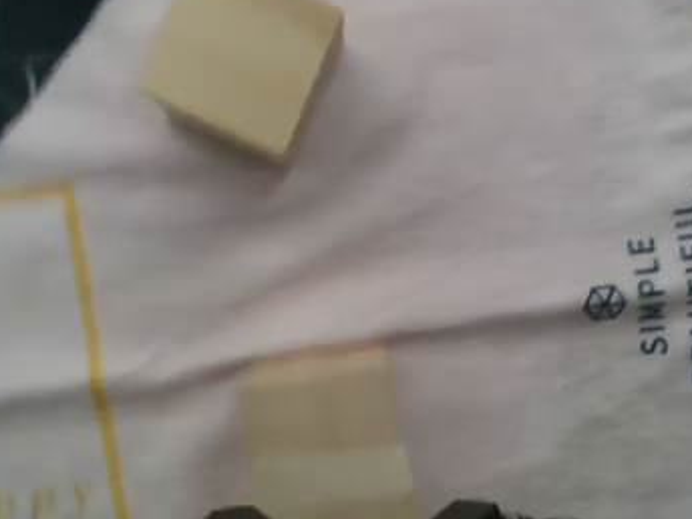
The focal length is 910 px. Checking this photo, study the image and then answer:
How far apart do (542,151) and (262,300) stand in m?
0.14

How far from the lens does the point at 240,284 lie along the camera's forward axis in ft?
1.33

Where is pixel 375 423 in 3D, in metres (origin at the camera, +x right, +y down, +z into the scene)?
(0.011, 0.063, 0.349)

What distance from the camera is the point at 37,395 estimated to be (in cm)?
40.6

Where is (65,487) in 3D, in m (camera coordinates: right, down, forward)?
(-0.124, 0.101, 0.408)

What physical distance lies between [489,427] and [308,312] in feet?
0.32

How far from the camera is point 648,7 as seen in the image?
394 mm

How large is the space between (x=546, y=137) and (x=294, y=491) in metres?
0.19

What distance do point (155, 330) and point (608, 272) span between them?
202 millimetres

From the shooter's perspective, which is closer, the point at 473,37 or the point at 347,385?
the point at 347,385

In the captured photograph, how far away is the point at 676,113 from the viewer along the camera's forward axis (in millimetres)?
397

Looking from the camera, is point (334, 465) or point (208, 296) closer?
point (334, 465)

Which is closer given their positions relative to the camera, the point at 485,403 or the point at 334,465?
the point at 334,465

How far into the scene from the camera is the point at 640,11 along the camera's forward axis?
0.40m

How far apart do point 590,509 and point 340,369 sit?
140 mm

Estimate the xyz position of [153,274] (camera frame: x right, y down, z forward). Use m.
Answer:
(-0.085, 0.007, 0.404)

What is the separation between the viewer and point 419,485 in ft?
1.34

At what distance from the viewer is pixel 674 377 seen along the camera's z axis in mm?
403

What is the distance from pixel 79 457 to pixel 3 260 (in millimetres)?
93

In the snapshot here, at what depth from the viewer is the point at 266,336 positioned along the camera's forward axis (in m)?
0.40

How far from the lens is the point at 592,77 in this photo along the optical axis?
399 millimetres
